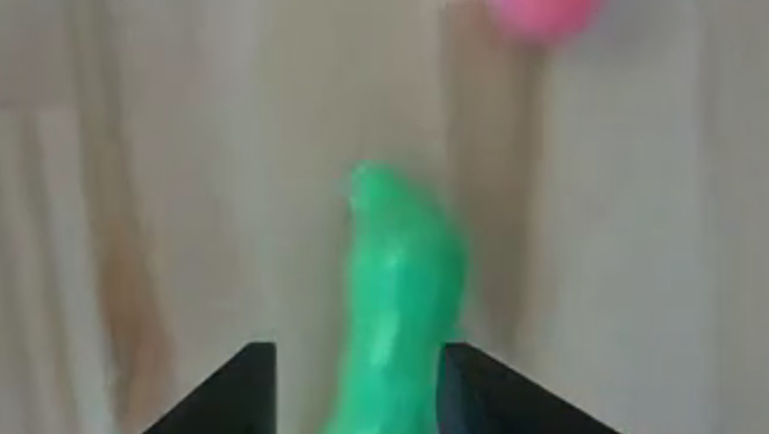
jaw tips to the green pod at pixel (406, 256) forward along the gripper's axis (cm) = 9
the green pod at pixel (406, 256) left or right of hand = right
